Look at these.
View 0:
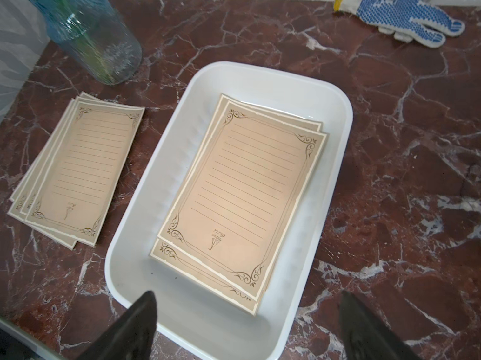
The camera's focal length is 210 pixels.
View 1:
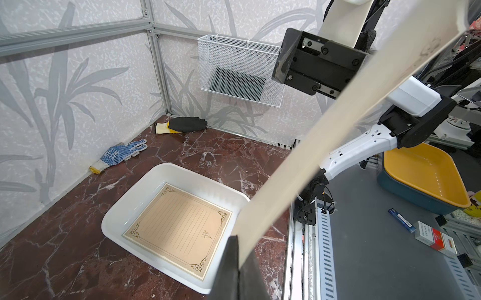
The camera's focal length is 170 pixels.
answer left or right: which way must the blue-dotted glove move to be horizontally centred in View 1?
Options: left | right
right
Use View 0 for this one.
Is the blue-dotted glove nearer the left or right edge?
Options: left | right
right
